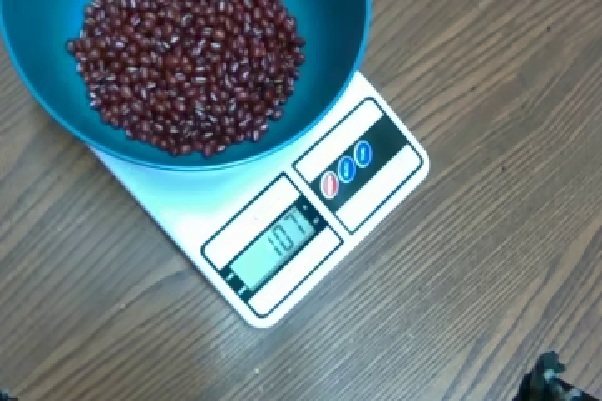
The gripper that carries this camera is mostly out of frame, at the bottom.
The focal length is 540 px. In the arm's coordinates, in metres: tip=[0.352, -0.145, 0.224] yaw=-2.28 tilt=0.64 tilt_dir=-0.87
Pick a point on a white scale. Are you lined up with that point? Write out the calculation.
White scale: pixel (268, 220)
Where the gripper would land, going straight down: (218, 331)
Error right in the image ≈ 0.026 m
Error up in the image ≈ 0.065 m
Image right, in the arm's axes = (cos(yaw), sin(yaw)) = (cos(-2.28), sin(-2.28)) = (-0.651, -0.759)
Image up, in the arm's axes = (-sin(yaw), cos(yaw)) = (0.759, -0.651)
Move = error right × image right + error up × image up = 0.026 × (-0.651, -0.759) + 0.065 × (0.759, -0.651) = (0.032, -0.062) m
Goal = tip + move = (0.352, -0.145) + (0.032, -0.062) = (0.384, -0.207) m
Distance to move = √(0.032² + (-0.062)²) = 0.070 m
Lined up (within 0.02 m)? 0.070 ≥ 0.02, so no
